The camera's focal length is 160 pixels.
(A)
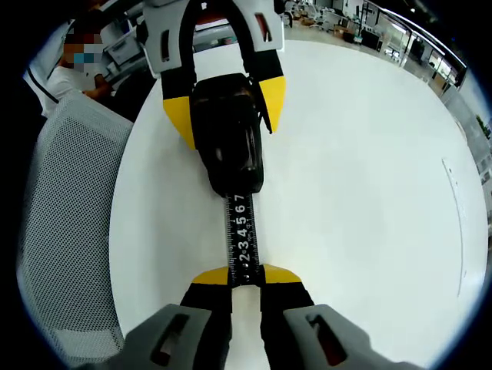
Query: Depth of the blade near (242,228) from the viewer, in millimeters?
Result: 123 mm.
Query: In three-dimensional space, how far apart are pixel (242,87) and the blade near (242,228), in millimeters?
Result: 102 mm.
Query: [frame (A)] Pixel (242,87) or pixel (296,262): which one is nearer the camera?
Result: Pixel (242,87).
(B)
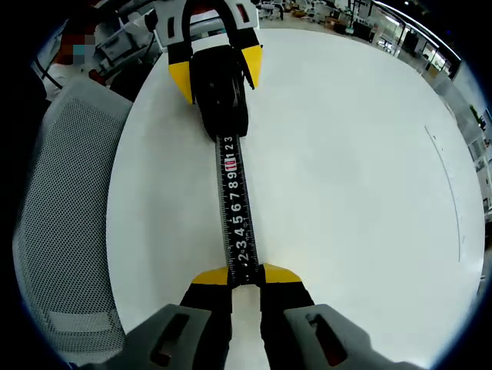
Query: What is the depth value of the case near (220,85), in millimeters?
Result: 113 mm.
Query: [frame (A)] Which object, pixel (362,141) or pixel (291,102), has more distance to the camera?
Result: Pixel (291,102).
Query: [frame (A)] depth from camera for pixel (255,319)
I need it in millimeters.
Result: 107 mm.
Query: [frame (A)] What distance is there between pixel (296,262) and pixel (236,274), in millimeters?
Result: 51 mm.
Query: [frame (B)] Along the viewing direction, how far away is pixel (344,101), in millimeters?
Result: 179 mm.
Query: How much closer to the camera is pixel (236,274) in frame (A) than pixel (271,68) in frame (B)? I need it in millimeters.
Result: 102 mm.
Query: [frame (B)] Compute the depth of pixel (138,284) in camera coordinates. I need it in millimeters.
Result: 122 mm.
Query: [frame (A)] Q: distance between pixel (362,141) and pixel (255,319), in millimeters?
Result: 223 mm.
